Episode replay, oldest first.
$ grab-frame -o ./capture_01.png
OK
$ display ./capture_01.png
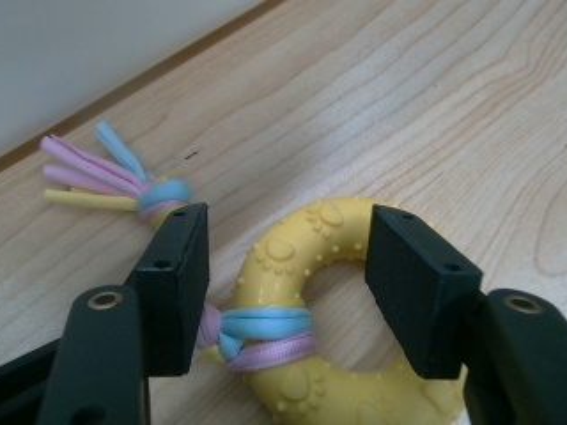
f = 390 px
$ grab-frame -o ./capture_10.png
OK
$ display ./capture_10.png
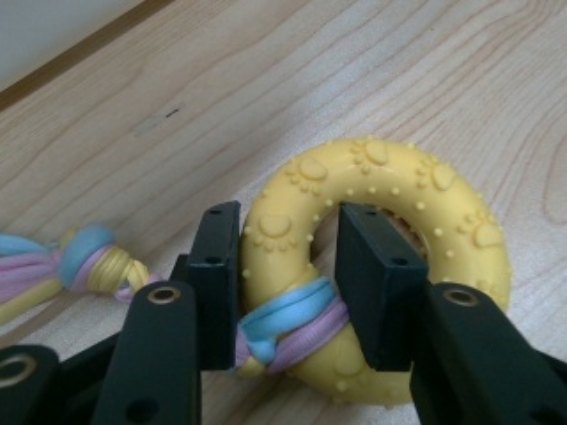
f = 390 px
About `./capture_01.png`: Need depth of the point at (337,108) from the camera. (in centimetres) It's about 15.1 cm away.
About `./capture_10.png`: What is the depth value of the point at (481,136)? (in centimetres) Roughly 13.3 cm.
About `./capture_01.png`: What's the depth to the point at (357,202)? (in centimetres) It's about 10.8 cm away.
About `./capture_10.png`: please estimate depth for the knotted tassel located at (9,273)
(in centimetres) Estimated at 10.1 cm.
